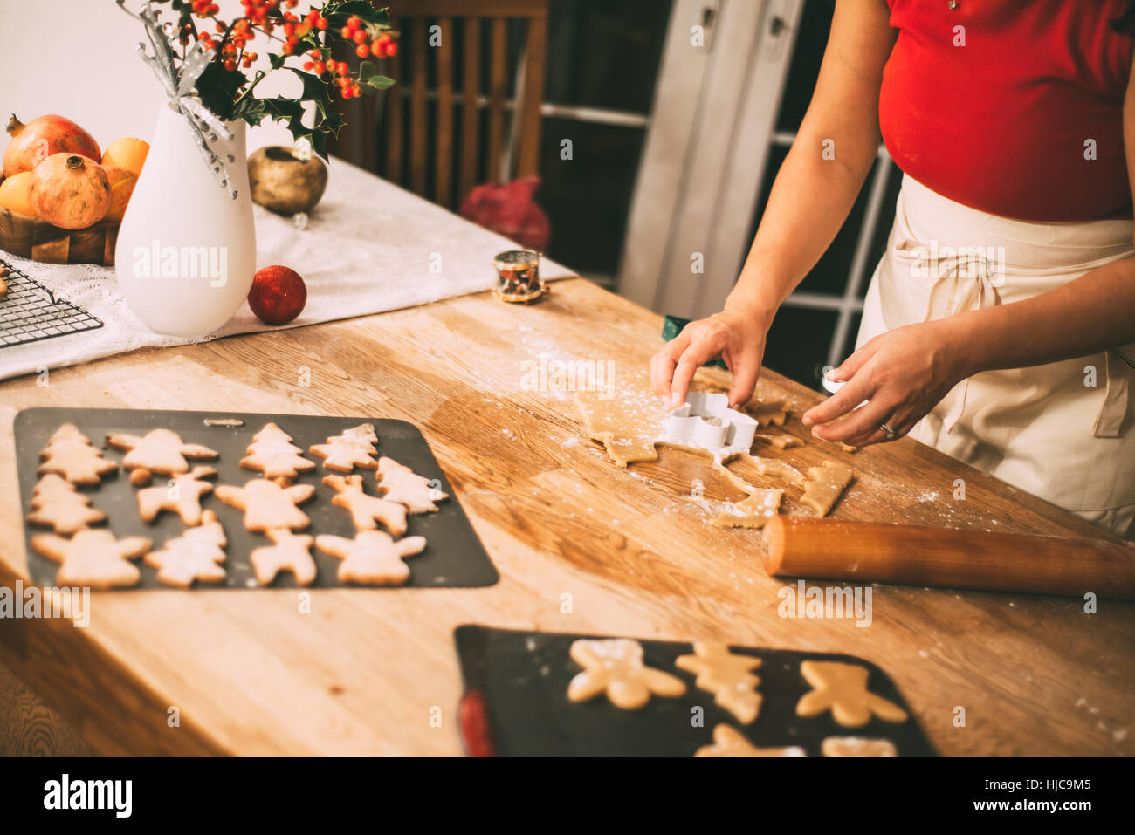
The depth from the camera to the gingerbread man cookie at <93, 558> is 89.0 cm.
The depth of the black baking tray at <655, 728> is 85.8 cm.
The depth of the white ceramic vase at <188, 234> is 115.6 cm.
